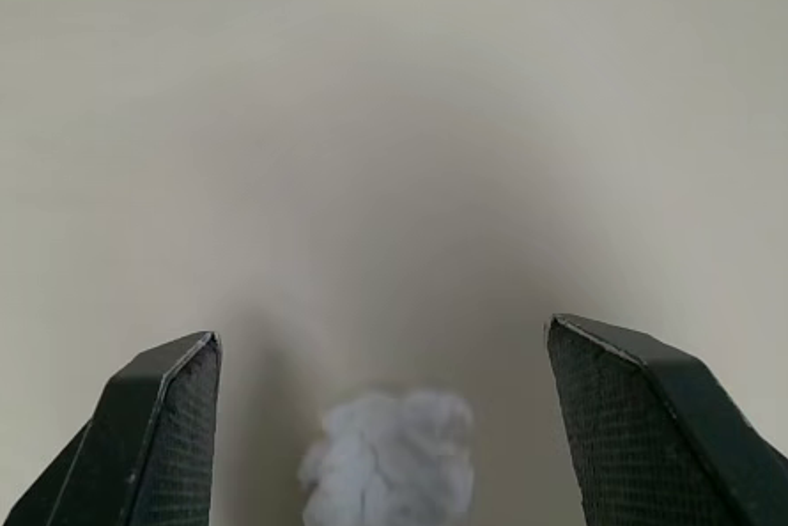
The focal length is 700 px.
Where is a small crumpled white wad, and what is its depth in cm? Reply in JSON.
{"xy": [392, 470], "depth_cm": 12.3}
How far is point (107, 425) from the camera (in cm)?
6.9
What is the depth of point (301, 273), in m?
0.139
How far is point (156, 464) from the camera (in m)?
0.067
